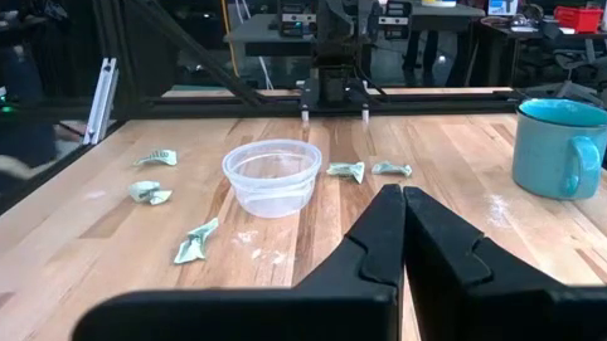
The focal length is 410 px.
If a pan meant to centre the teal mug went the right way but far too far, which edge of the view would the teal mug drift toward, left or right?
Left
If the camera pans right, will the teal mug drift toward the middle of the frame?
Yes
